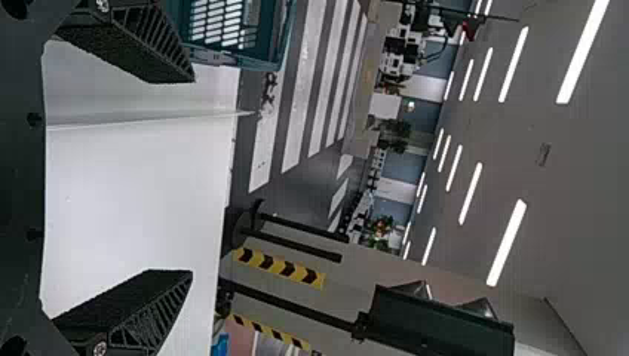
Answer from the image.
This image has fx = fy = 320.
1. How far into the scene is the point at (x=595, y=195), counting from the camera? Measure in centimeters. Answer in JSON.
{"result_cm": 256.2}
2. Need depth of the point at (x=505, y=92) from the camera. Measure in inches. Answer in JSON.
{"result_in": 222.5}
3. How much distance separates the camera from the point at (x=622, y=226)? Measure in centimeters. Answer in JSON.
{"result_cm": 221.2}
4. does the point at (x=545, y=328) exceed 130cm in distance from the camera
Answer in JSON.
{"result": true}
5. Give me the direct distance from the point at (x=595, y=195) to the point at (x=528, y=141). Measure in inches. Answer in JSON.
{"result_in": 68.5}
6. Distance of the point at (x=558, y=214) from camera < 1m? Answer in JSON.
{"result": false}
